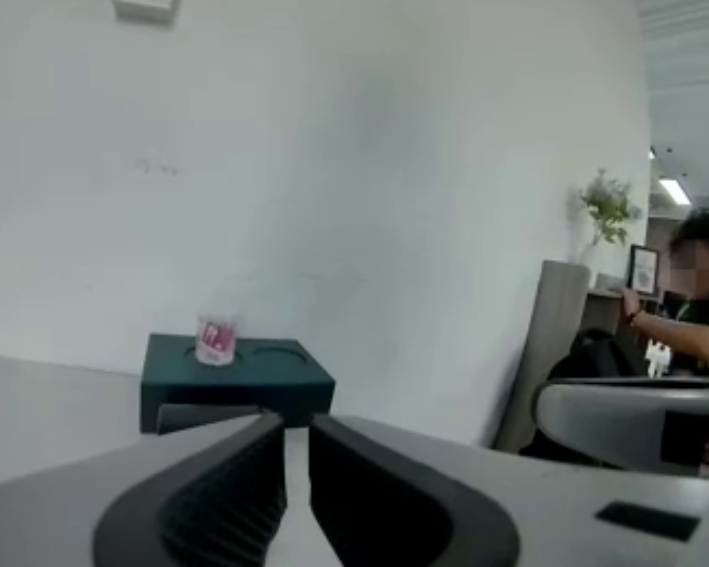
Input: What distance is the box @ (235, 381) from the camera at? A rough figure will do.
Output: Its depth is about 365 millimeters.
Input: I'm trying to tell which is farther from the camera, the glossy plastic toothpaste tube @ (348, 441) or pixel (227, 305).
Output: I can't tell, because I don't see any glossy plastic toothpaste tube.
